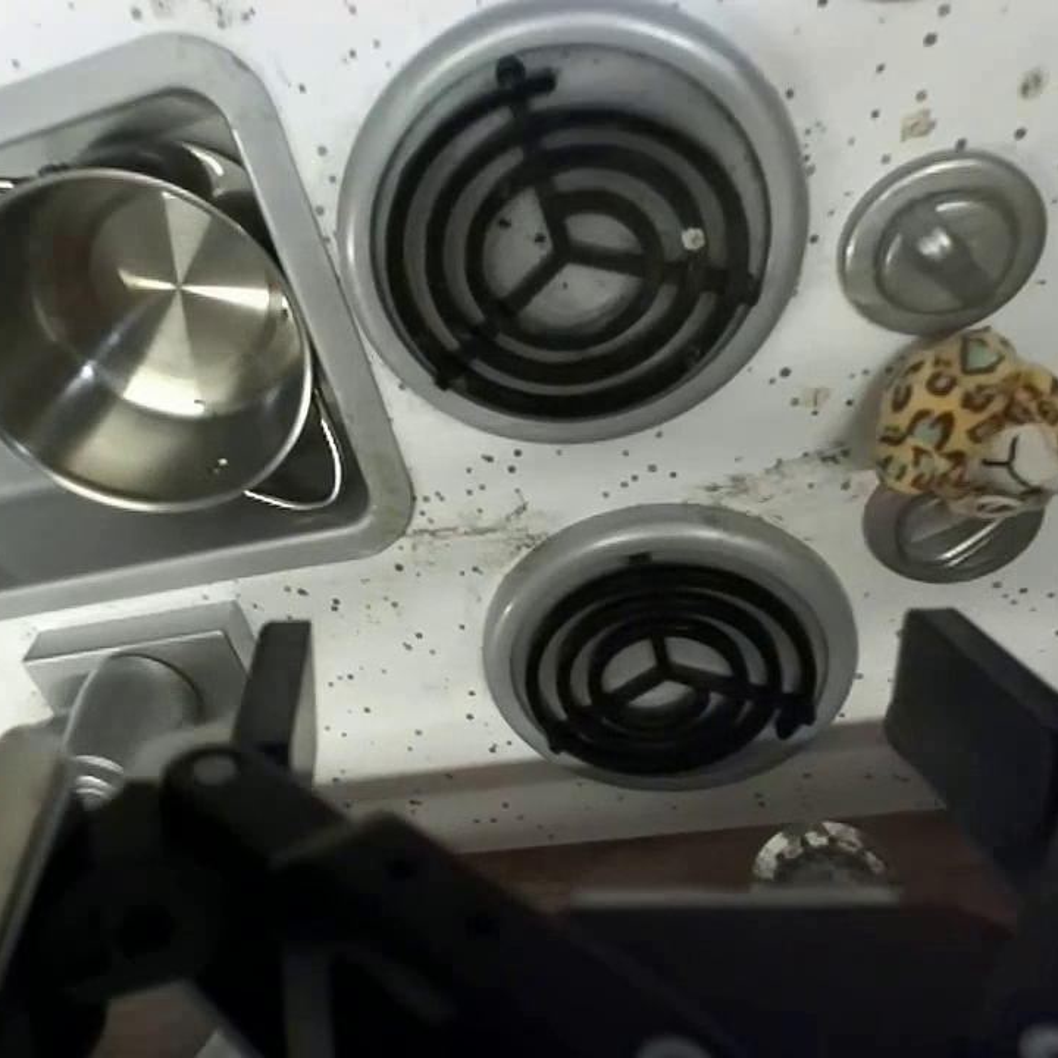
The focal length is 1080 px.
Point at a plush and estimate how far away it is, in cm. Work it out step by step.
Pixel: (972, 426)
Endpoints: (946, 510), (1006, 338)
Apparent size = sqrt((1006 - 946)^2 + (510 - 338)^2) = 182 px
True size: about 5.5 cm
Depth = focal length * true size / apparent size = 1080 * 5.5 / 182 = 32.6 cm
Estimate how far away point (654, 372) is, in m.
0.328
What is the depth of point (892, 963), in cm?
8.5
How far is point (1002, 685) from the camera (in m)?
0.125
